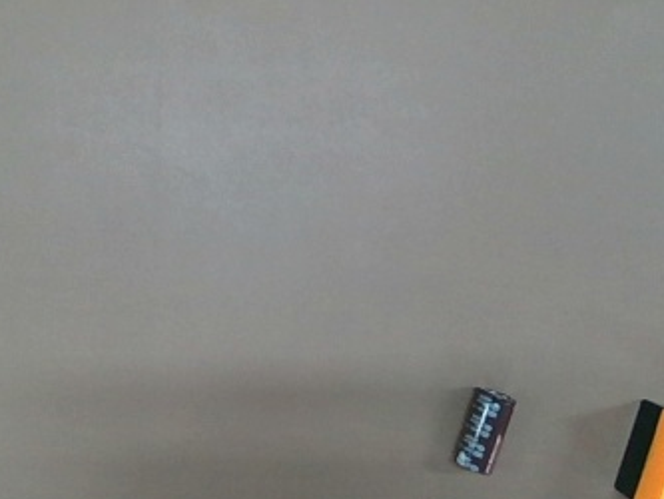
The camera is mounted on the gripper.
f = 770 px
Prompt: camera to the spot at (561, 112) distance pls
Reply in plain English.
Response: The depth is 627 mm.

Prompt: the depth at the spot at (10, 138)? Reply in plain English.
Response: That's 581 mm.

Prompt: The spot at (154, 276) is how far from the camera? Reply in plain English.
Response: Estimated at 598 mm.

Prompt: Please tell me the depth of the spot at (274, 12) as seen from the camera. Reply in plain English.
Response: Around 599 mm.

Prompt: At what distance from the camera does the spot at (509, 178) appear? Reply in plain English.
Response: Roughly 625 mm from the viewpoint.

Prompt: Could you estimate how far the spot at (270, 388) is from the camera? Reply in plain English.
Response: About 611 mm from the camera.

